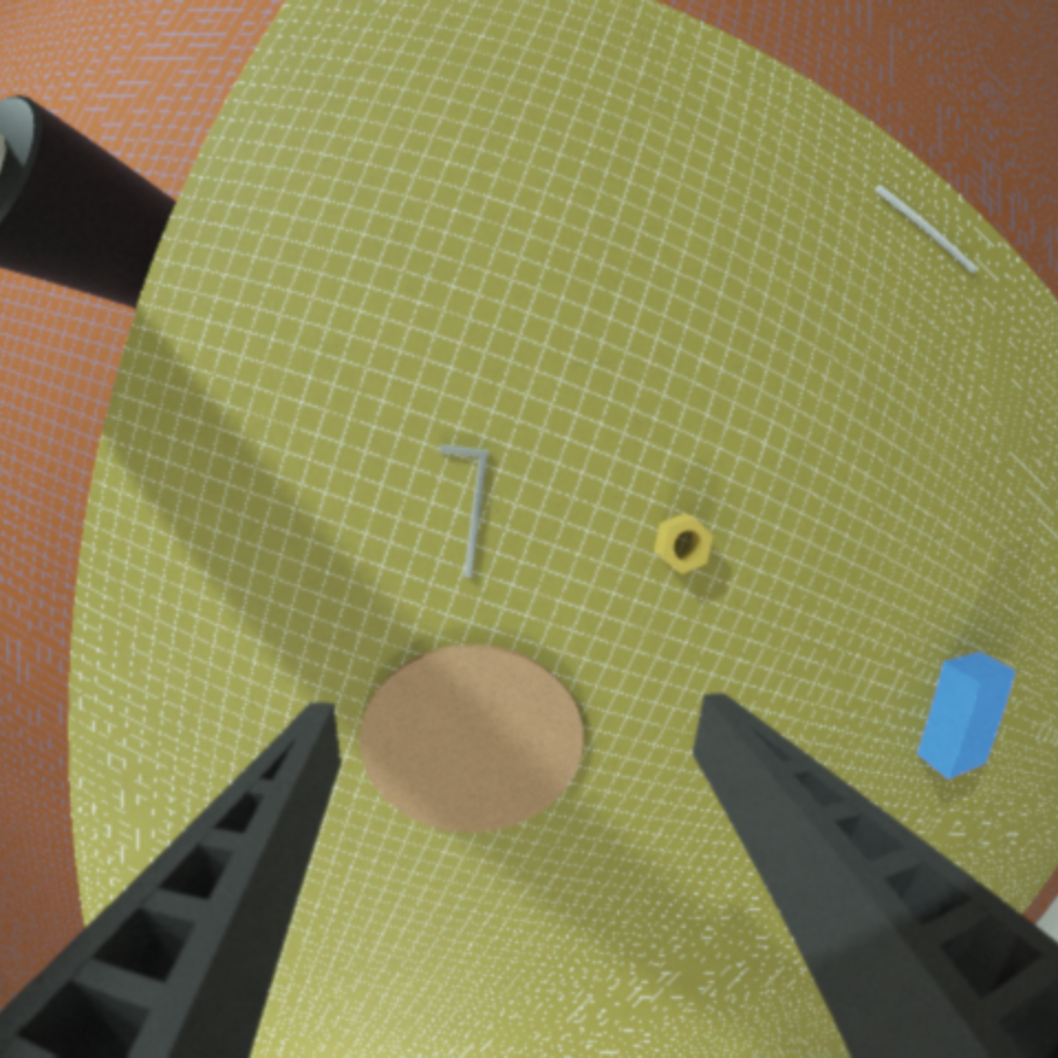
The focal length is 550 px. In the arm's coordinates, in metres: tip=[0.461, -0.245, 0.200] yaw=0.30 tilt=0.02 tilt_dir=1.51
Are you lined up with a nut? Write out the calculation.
Nut: pixel (693, 552)
Where the gripper would land: (493, 576)
Offset right in the picture ~ 0.079 m
Offset up in the picture ~ 0.009 m
Picture right, in the arm's axes = (cos(yaw), sin(yaw)) = (cos(0.30), sin(0.30)) = (0.955, 0.296)
Picture up, in the arm's axes = (-sin(yaw), cos(yaw)) = (-0.296, 0.955)
Move = offset right * picture right + offset up * picture up = 0.079 * (0.955, 0.296) + 0.009 * (-0.296, 0.955) = (0.073, 0.032) m
New position = tip + move = (0.461, -0.245) + (0.073, 0.032) = (0.534, -0.213) m
Length of the move = sqrt(0.073**2 + 0.032**2) = 0.080 m
Lined up (within 0.02 m)? 0.080 >= 0.02, so no
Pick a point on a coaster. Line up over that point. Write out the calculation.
Coaster: pixel (470, 739)
Where the gripper would land: (493, 576)
Offset right in the picture ~ -0.009 m
Offset up in the picture ~ -0.070 m
Picture right, in the arm's axes = (cos(yaw), sin(yaw)) = (cos(0.30), sin(0.30)) = (0.955, 0.296)
Picture up, in the arm's axes = (-sin(yaw), cos(yaw)) = (-0.296, 0.955)
Move = offset right * picture right + offset up * picture up = -0.009 * (0.955, 0.296) + (-0.070) * (-0.296, 0.955) = (0.012, -0.070) m
New position = tip + move = (0.461, -0.245) + (0.012, -0.070) = (0.473, -0.315) m
Length of the move = sqrt(0.012**2 + (-0.070)**2) = 0.071 m
Lined up before moving (within 0.02 m)? 0.071 >= 0.02, so no
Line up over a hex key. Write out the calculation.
Hex key: pixel (477, 497)
Where the gripper would land: (493, 576)
Offset right in the picture ~ -0.006 m
Offset up in the picture ~ 0.031 m
Picture right, in the arm's axes = (cos(yaw), sin(yaw)) = (cos(0.30), sin(0.30)) = (0.955, 0.296)
Picture up, in the arm's axes = (-sin(yaw), cos(yaw)) = (-0.296, 0.955)
Move = offset right * picture right + offset up * picture up = -0.006 * (0.955, 0.296) + 0.031 * (-0.296, 0.955) = (-0.015, 0.028) m
New position = tip + move = (0.461, -0.245) + (-0.015, 0.028) = (0.446, -0.217) m
Length of the move = sqrt((-0.015)**2 + 0.028**2) = 0.032 m
Lined up before moving (within 0.02 m)? 0.032 >= 0.02, so no
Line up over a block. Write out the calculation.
Block: pixel (966, 713)
Where the gripper would land: (493, 576)
Offset right in the picture ~ 0.258 m
Offset up in the picture ~ -0.080 m
Picture right, in the arm's axes = (cos(yaw), sin(yaw)) = (cos(0.30), sin(0.30)) = (0.955, 0.296)
Picture up, in the arm's axes = (-sin(yaw), cos(yaw)) = (-0.296, 0.955)
Move = offset right * picture right + offset up * picture up = 0.258 * (0.955, 0.296) + (-0.080) * (-0.296, 0.955) = (0.270, 0.000) m
New position = tip + move = (0.461, -0.245) + (0.270, 0.000) = (0.731, -0.245) m
Length of the move = sqrt(0.270**2 + 0.000**2) = 0.270 m
Lined up before moving (within 0.02 m)? 0.270 >= 0.02, so no
